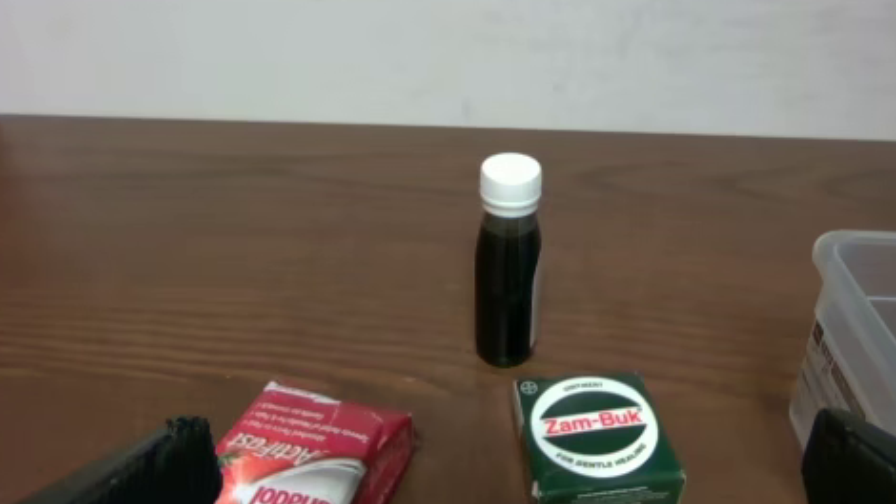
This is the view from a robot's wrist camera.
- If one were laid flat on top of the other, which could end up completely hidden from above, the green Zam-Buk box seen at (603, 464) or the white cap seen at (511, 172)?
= the white cap
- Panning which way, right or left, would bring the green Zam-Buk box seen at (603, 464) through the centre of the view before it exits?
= right
